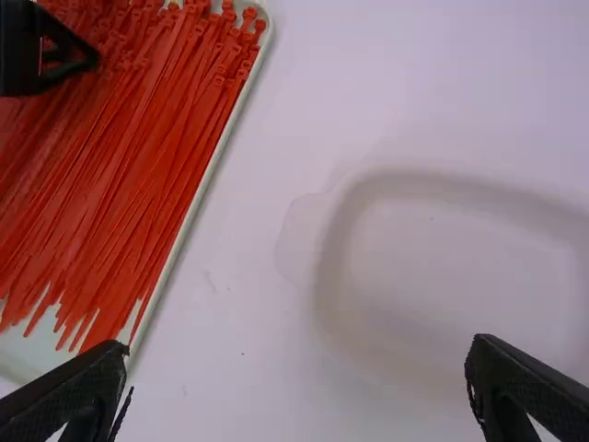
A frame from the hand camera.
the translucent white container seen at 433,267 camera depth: 253 mm
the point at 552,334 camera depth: 230 mm
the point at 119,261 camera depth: 290 mm
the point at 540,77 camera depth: 275 mm
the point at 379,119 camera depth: 290 mm
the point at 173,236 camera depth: 287 mm
